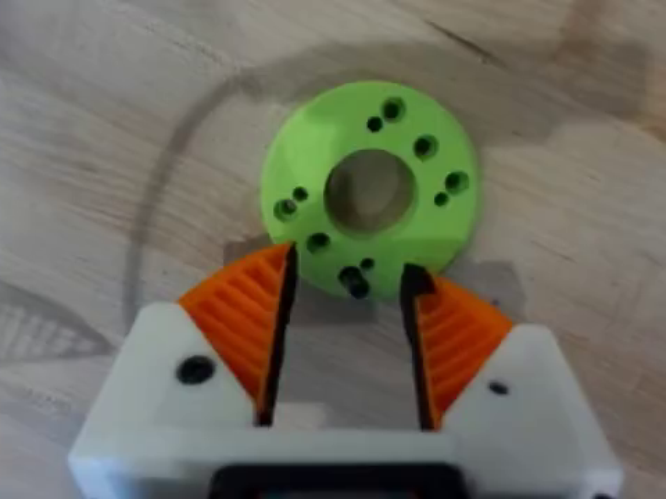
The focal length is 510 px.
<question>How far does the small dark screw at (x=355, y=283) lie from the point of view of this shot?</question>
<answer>217 millimetres</answer>
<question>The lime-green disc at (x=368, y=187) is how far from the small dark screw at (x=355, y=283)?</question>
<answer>41 millimetres</answer>
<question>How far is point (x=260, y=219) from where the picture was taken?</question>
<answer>223 millimetres</answer>
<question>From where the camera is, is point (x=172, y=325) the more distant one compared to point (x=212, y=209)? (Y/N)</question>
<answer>N</answer>
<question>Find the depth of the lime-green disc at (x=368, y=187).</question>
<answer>217 millimetres</answer>
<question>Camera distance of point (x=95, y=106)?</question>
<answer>213 millimetres</answer>
